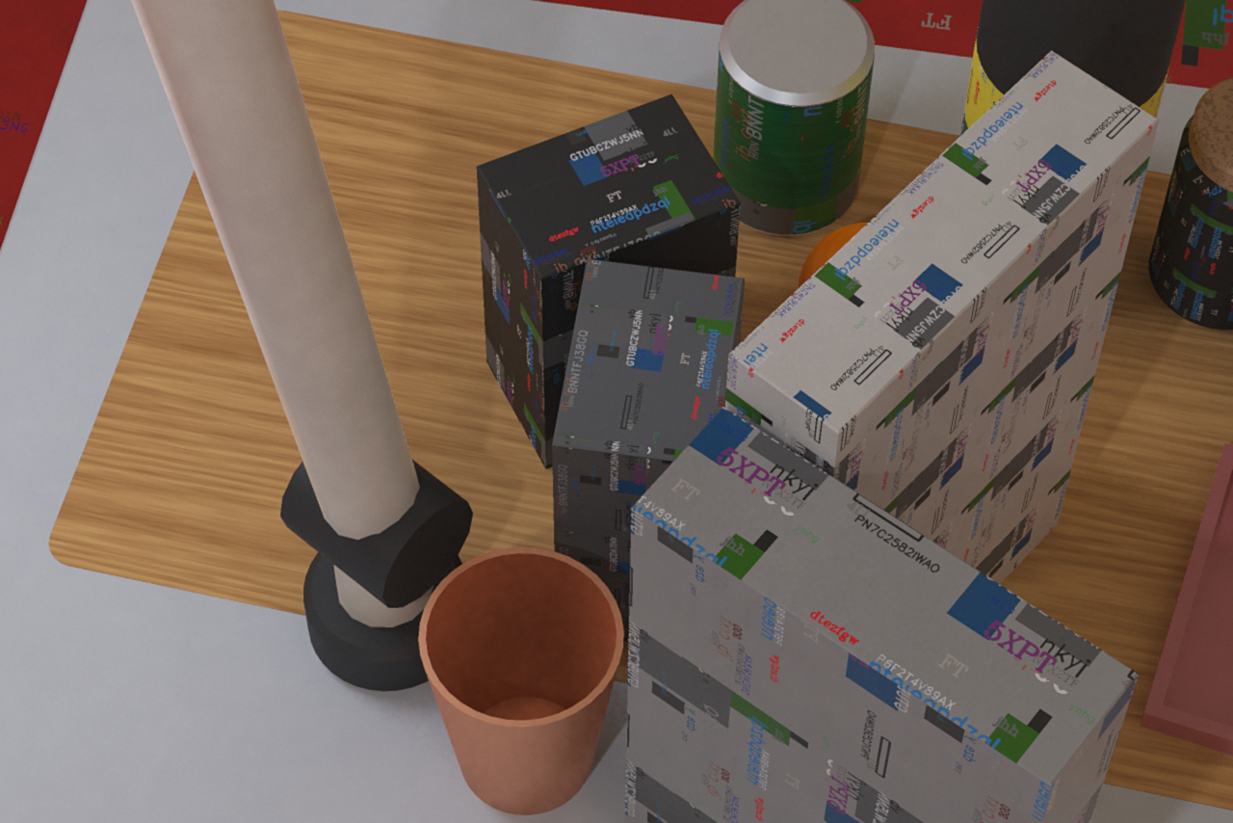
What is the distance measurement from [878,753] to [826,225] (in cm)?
45.5

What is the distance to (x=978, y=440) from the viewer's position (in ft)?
3.958

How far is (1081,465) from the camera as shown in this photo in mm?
1411

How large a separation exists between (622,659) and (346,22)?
0.405m

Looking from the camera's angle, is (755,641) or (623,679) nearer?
(755,641)

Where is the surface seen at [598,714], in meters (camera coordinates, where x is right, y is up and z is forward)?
(-0.007, -0.127, 1.245)

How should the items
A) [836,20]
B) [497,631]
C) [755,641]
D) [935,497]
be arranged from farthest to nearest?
1. [836,20]
2. [497,631]
3. [935,497]
4. [755,641]

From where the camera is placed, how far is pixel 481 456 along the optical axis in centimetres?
141.1

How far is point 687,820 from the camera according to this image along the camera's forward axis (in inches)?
48.95

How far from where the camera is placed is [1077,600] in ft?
4.495

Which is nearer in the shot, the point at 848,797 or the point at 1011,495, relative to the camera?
the point at 848,797

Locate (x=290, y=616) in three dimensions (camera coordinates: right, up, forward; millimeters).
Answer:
(-150, -94, 1363)

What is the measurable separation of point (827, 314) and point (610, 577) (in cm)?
25.8

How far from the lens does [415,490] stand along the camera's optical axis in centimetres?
125.2

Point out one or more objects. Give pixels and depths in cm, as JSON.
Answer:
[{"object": "box", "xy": [964, 323], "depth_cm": 110.1}, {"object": "cup", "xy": [522, 668], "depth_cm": 132.0}]

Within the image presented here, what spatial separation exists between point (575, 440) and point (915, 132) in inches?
14.70

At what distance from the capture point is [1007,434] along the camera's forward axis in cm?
123.4

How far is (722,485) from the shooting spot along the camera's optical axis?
107.7cm
